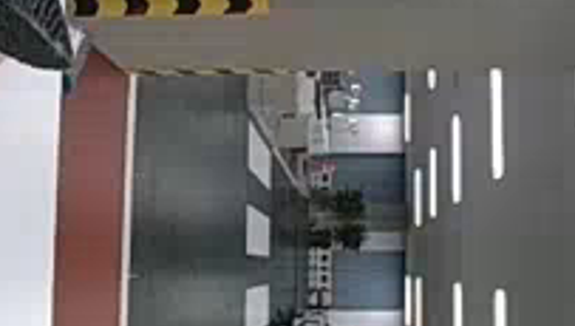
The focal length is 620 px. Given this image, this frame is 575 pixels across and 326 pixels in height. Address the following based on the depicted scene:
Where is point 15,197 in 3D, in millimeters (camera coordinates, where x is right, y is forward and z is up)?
(-232, 534, -30)

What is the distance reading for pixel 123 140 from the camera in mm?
3131

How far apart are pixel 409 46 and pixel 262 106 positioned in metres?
4.579

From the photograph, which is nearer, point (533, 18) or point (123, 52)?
point (533, 18)

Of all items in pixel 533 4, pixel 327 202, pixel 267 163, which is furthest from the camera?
pixel 327 202

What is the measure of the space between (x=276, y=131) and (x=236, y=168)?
2375 millimetres

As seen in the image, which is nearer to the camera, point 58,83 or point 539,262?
point 58,83

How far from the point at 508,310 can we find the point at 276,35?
4537 mm

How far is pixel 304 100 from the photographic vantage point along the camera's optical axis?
8.423 m

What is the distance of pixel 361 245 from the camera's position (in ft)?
37.633

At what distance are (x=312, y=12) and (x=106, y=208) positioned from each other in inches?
52.85

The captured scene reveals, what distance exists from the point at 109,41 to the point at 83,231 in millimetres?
806

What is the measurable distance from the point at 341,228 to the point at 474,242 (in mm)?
4191

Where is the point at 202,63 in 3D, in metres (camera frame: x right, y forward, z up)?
(-0.389, 2.901, 0.452)

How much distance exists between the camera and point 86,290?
104.38 inches

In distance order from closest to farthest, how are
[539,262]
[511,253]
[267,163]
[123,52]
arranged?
[123,52] → [539,262] → [511,253] → [267,163]

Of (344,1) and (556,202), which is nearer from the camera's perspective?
(344,1)

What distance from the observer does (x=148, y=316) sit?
348.0 centimetres

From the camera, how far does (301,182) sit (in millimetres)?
11893

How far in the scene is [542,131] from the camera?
506.8cm

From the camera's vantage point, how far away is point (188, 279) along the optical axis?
4329 millimetres

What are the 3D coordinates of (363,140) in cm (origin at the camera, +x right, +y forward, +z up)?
(144.5, 1158.3, 40.9)

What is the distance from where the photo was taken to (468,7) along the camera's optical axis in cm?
224.1
